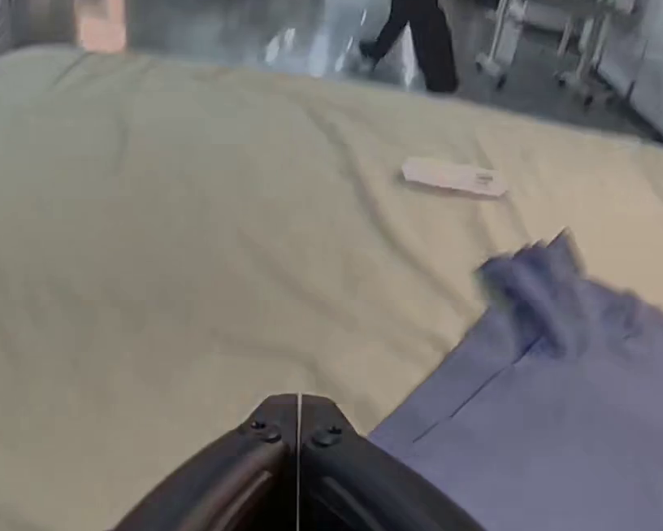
<question>what is distance of the spot at x=479, y=502 to the camera
A: 30.6 centimeters
B: 52.8 centimeters
C: 17.7 centimeters
D: 91.0 centimeters</question>
<answer>A</answer>
<question>what is distance of the spot at x=538, y=262 to the camera
A: 94.5 centimeters
B: 49.1 centimeters</question>
<answer>B</answer>
<question>what is distance of the spot at x=161, y=428 to the camera
A: 292.0 centimeters
B: 139.1 centimeters
C: 31.6 centimeters
D: 66.3 centimeters</question>
<answer>C</answer>
<question>what is distance of the spot at x=127, y=332 to the camera
A: 25.6 centimeters
B: 37.5 centimeters
C: 54.8 centimeters</question>
<answer>B</answer>
<question>what is distance of the spot at x=570, y=95 to the camera
A: 500.8 centimeters
B: 835.6 centimeters
C: 300.2 centimeters
D: 1394.3 centimeters</question>
<answer>C</answer>
<question>what is distance of the spot at x=608, y=0 to the camera
A: 752.4 centimeters
B: 445.3 centimeters
C: 263.5 centimeters
D: 1271.4 centimeters</question>
<answer>C</answer>
